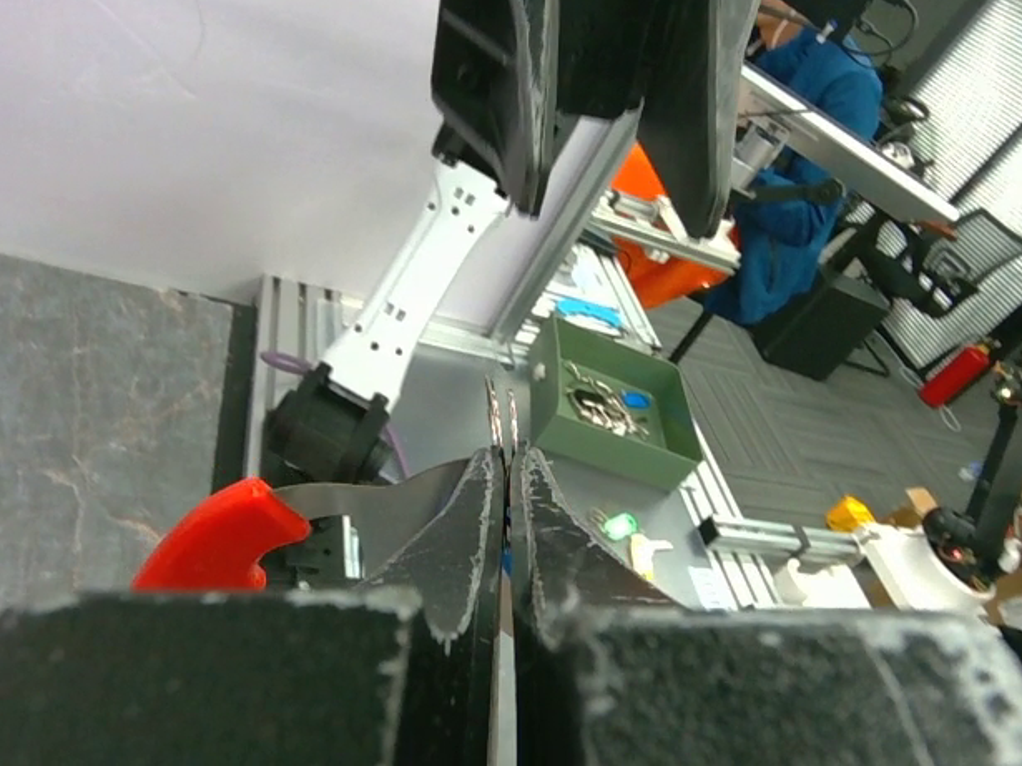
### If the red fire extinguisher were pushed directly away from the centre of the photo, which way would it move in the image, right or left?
right

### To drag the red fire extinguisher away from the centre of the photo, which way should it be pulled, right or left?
right

